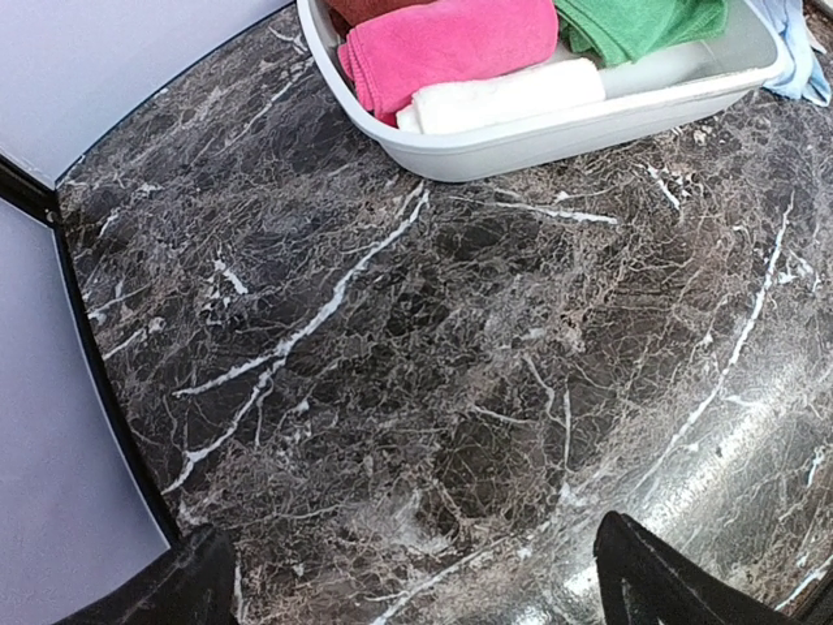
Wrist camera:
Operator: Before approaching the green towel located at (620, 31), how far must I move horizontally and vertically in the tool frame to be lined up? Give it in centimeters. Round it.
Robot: Right by 15 cm and up by 17 cm.
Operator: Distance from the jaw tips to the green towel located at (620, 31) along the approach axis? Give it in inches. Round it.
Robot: About 10 in.
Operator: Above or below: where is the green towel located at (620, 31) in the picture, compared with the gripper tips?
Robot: Above.
